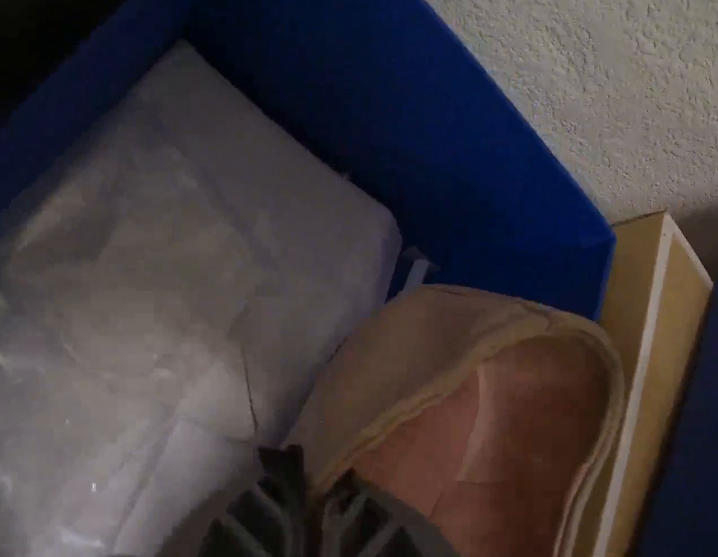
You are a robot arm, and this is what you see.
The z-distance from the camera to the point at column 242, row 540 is 0.087 m.
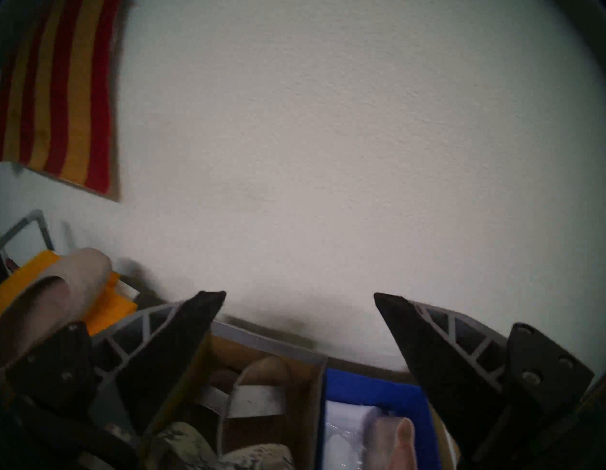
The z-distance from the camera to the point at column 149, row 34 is 0.194 m.
